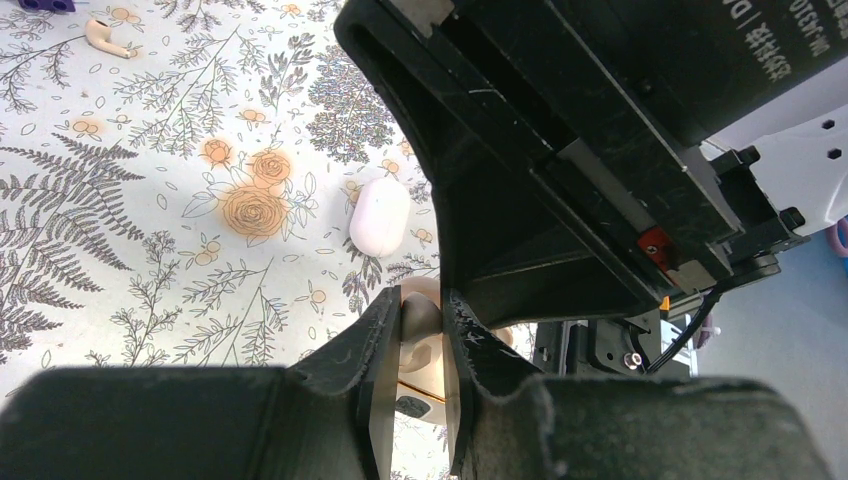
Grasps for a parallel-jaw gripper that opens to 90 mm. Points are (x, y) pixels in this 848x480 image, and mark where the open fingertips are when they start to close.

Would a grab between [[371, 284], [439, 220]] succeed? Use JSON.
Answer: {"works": false, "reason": "slips"}

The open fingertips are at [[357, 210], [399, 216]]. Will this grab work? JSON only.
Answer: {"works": false, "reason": "too_narrow"}

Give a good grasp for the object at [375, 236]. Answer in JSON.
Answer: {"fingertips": [[339, 209], [414, 235]]}

